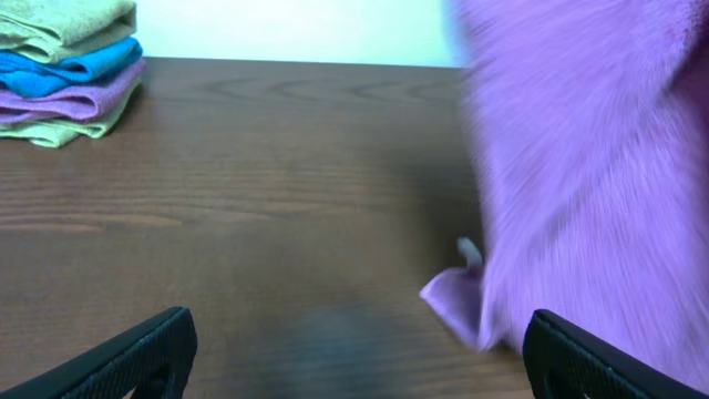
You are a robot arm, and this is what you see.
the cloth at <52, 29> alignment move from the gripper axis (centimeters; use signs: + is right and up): -25, 7
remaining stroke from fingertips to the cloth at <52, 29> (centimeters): 26
